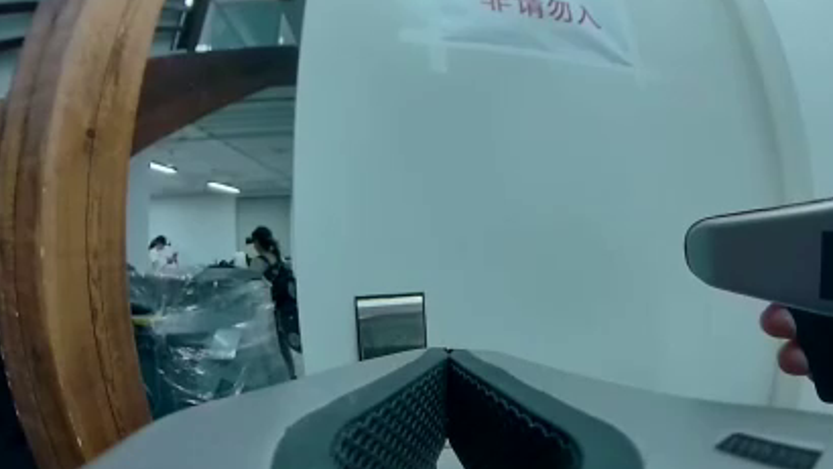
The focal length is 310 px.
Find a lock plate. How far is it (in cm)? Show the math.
Location: (391, 325)
Edge pixels: (357, 328), (426, 324)
Size in pixels = sqrt((426 - 357)^2 + (328 - 324)^2) = 69 px
Actual size: about 6.7 cm
Distance from the camera = focal length * actual size / size in pixels = 310 * 6.7 / 69 = 30.1 cm
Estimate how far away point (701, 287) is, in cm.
37.2
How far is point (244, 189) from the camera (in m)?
3.119
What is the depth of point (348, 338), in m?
0.278
